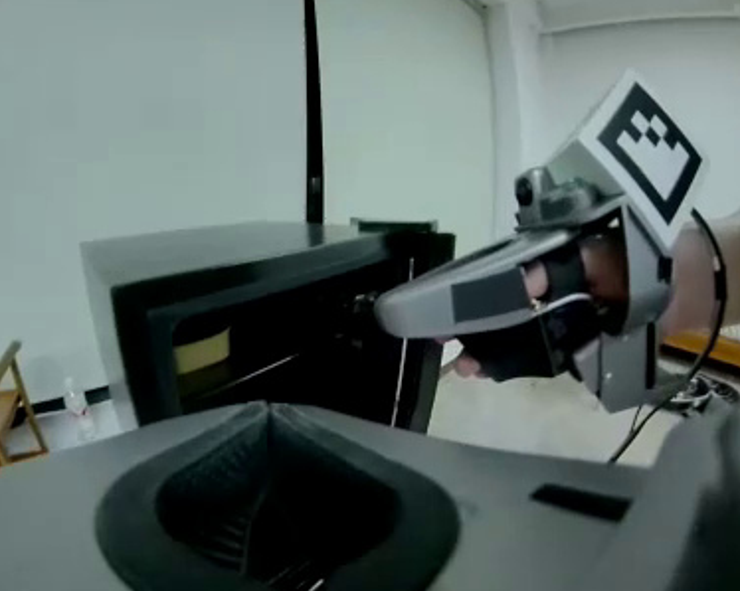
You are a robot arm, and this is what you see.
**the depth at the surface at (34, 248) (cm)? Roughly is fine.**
about 50 centimetres

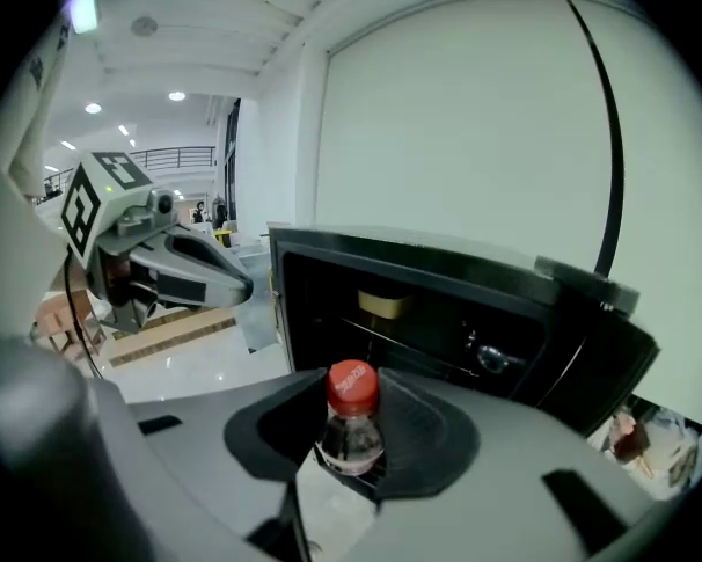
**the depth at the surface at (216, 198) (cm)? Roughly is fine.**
about 486 centimetres

